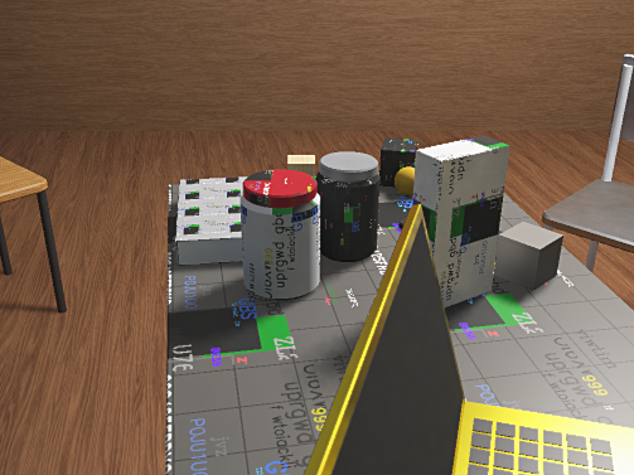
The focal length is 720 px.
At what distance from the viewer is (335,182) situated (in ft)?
2.783

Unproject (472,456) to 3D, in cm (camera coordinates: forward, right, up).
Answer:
(56.3, 12.3, -17.4)

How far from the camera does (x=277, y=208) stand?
757mm

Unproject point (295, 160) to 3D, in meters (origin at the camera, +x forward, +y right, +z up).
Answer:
(1.107, -0.033, 0.119)

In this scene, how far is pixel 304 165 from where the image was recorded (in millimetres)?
1095

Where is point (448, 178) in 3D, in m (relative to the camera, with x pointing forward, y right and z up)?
(0.719, 0.132, 0.060)

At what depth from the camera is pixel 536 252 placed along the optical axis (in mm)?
809

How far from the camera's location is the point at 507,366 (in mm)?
695

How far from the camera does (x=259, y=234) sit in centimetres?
77.1

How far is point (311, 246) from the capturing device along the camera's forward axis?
0.791m

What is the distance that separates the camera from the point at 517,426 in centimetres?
59.7

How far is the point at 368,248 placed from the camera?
0.889m
